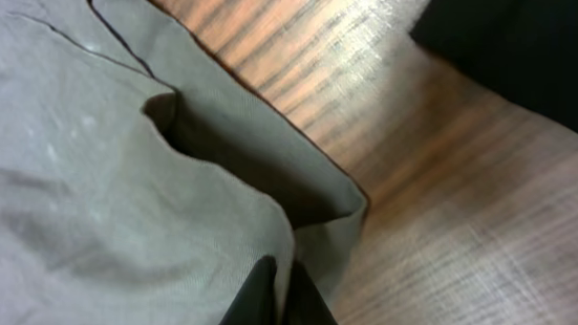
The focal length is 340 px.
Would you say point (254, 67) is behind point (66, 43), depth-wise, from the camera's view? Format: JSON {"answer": false}
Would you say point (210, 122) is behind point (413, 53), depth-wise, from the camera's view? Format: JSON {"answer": true}
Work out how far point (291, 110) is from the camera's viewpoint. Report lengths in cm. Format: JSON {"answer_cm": 10.5}
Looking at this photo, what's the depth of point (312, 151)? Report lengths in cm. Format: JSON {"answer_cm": 10.5}
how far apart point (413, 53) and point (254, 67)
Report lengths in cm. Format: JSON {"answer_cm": 4.6}
